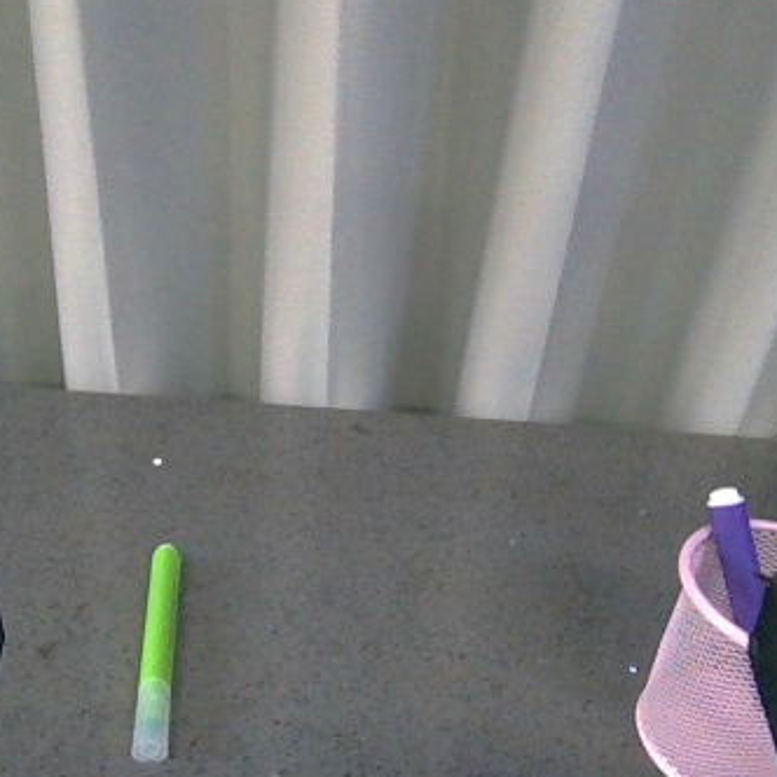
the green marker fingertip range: 36 centimeters
